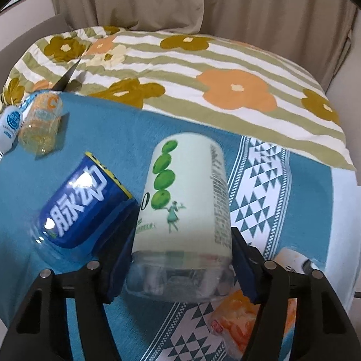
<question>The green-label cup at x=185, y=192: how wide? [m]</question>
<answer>0.053</answer>
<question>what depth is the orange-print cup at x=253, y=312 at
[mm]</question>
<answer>79</answer>
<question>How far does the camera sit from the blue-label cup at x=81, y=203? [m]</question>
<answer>0.103</answer>
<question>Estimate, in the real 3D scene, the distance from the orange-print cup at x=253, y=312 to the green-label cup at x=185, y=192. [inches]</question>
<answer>3.4</answer>
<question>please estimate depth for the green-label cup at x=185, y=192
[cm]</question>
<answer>9.3</answer>
